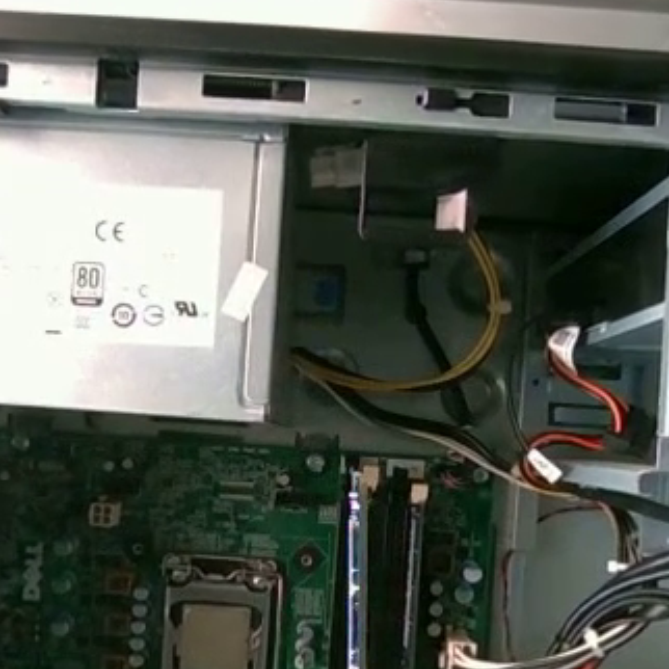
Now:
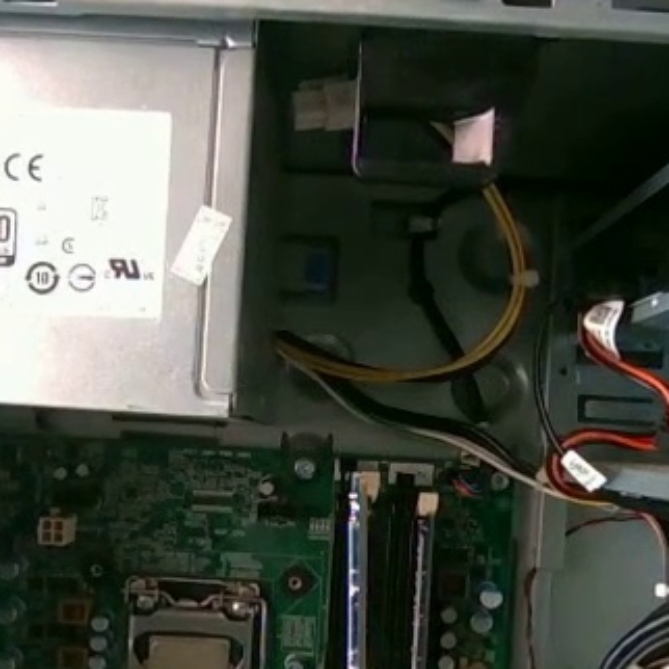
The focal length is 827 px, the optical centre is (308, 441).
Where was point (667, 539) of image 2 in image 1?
[619, 524]
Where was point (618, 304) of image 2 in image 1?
[575, 329]
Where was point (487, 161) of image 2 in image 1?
[461, 228]
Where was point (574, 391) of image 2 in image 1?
[545, 399]
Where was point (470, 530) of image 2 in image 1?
[455, 517]
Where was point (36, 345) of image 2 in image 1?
[118, 366]
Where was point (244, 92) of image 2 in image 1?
[277, 176]
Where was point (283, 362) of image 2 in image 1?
[298, 373]
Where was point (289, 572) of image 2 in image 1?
[302, 551]
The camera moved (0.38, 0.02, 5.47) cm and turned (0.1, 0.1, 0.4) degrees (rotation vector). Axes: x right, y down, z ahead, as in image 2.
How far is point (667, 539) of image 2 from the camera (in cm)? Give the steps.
Same point in image 1: (619, 524)
Lens distortion: small
With the camera's turn undone = (619, 524) rotated by (-0.1, -0.1, -0.4) degrees = (618, 523)
Shift in x = 618 - 667 = -49 px
Pixels from centre = 618 - 308 = 310 px
Depth = (focal length * move right - pixels from centre * move ahead) / shift = (827 * 0.38 - 310 * 5.47) / (-49) = (314.26 - 1695.7) / (-49) = -1381.44 / (-49) = 28.2 cm
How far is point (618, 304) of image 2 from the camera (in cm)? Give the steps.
Same point in image 1: (575, 329)
Lens distortion: small
With the camera's turn undone = (575, 329) rotated by (-0.1, -0.1, -0.4) degrees = (573, 329)
Shift in x = 573 - 618 = -45 px
Pixels from centre = 573 - 308 = 265 px
Depth = (focal length * move right - pixels from centre * move ahead) / shift = (827 * 0.38 - 265 * 5.47) / (-45) = (314.26 - 1449.55) / (-45) = -1135.29 / (-45) = 25.2 cm
